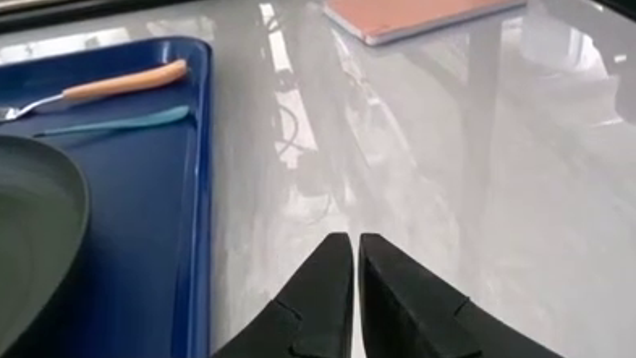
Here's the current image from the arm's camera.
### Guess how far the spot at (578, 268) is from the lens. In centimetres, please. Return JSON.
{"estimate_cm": 30.1}

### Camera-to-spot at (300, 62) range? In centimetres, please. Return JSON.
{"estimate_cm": 59.2}

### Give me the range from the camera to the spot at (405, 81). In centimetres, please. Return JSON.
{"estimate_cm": 51.9}

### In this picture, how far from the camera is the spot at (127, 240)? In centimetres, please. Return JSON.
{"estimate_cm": 35.8}

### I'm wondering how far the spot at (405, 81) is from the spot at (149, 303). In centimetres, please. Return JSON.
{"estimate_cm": 32.8}

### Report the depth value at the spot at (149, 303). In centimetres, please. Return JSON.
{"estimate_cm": 30.9}

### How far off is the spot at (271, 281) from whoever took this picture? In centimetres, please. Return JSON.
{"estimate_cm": 31.7}

